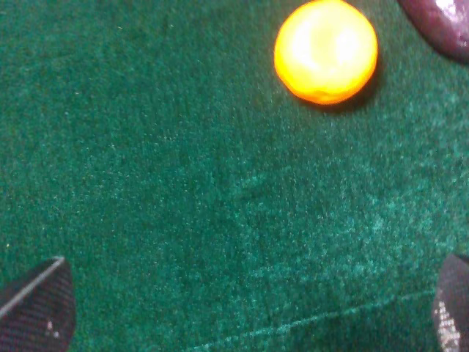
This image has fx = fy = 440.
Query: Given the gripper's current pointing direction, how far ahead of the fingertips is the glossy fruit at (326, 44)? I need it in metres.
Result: 0.226 metres
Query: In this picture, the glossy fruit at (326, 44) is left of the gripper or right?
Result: right
